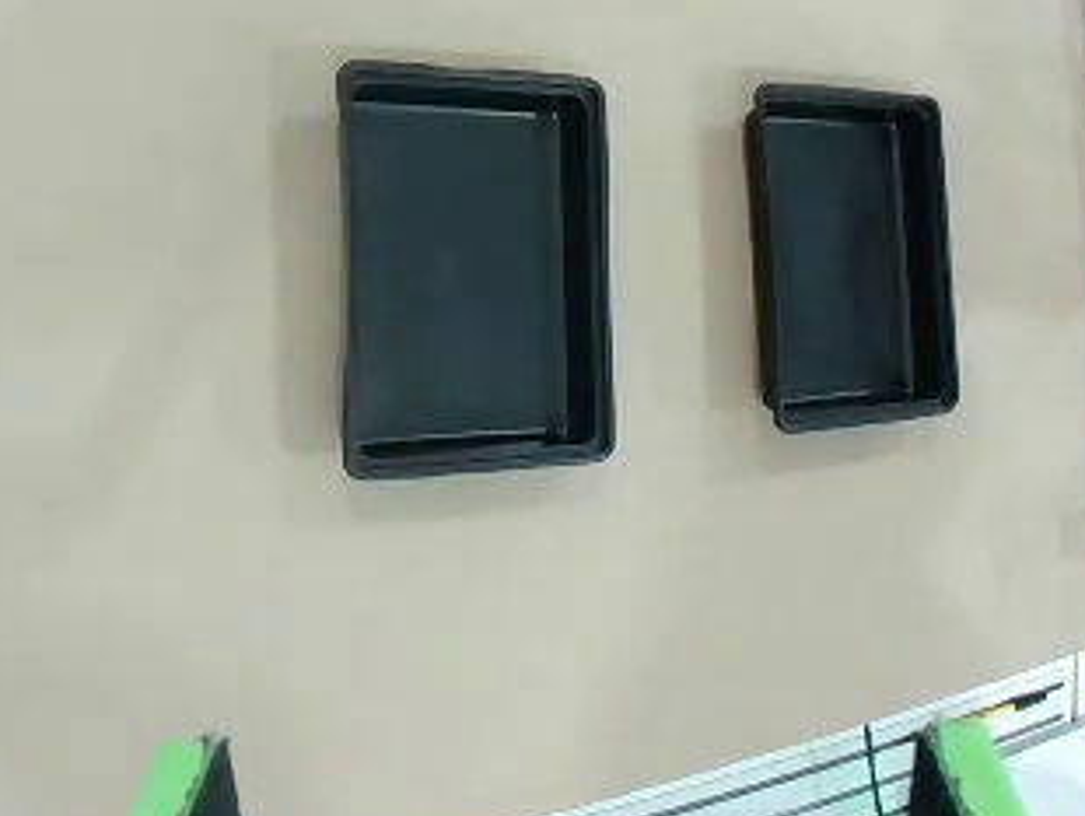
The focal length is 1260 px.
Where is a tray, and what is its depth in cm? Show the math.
Pixel: (477, 369)
Edge pixels: (349, 271), (605, 268)
Apparent span = sqrt((605 - 349)^2 + (271 - 268)^2) = 256 px
True span ≈ 12.5 cm
Distance = focal length * true span / apparent span = 1260 * 12.5 / 256 = 61.5 cm
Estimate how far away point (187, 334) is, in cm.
55.2
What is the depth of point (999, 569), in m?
0.793
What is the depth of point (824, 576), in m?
0.724
